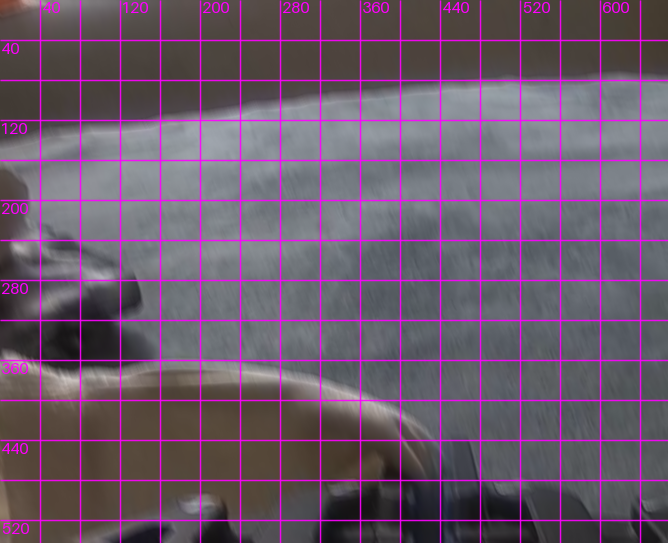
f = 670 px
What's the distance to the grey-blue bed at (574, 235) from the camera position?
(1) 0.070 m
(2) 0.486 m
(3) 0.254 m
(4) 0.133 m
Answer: 2
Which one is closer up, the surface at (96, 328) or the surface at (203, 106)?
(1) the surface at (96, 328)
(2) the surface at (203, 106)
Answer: 1
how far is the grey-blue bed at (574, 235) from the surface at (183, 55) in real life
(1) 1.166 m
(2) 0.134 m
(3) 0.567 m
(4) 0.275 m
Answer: 1
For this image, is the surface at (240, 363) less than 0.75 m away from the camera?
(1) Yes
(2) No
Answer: 1
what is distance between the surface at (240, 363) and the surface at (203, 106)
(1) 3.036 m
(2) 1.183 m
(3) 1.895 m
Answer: 2
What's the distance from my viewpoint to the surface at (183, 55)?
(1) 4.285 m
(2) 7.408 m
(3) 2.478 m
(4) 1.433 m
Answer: 4
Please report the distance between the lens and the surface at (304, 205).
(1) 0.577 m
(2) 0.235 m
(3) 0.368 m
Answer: 1
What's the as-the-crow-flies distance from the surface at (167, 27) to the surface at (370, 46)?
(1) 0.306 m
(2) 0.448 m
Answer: 2
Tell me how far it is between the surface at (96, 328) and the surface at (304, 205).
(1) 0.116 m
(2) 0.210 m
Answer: 2
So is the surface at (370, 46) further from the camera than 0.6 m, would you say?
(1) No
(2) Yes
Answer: 2
